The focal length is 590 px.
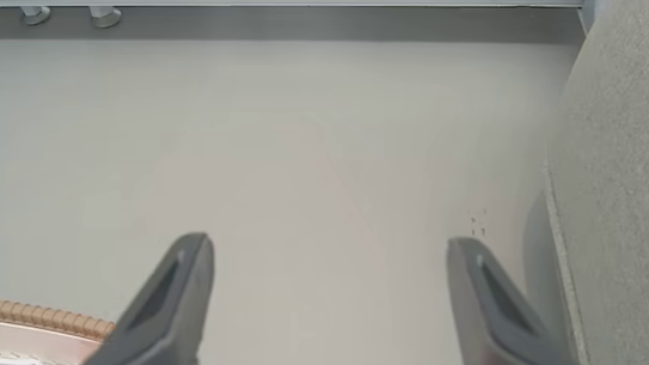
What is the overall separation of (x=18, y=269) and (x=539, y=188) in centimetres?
47.5

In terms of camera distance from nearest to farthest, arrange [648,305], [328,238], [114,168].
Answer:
[648,305] < [328,238] < [114,168]

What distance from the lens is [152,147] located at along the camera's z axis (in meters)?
0.597

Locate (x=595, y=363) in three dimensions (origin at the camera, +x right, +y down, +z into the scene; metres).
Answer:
(0.140, 0.094, 0.304)

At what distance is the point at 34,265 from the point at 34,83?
255 mm

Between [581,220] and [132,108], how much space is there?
475 millimetres

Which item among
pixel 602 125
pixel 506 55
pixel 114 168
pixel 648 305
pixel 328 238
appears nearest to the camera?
pixel 648 305

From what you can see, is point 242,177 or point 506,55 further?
point 506,55

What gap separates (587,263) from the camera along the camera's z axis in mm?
320

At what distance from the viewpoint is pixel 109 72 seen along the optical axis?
26.51 inches

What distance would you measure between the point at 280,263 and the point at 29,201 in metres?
0.260

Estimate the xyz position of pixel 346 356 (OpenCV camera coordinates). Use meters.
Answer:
(0.016, 0.134, 0.450)

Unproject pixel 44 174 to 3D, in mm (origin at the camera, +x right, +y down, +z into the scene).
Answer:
(-281, -8, 582)

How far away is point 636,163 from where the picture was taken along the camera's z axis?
27.3 cm

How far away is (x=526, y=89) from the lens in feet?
2.047

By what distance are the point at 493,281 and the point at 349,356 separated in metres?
0.373

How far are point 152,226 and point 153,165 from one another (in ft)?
0.244

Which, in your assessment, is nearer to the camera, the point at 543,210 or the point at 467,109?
the point at 543,210

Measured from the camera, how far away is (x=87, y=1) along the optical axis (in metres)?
0.651

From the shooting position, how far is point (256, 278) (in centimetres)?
49.6

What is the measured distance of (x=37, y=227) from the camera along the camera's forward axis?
0.540m

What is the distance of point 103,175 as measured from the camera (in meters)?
0.576
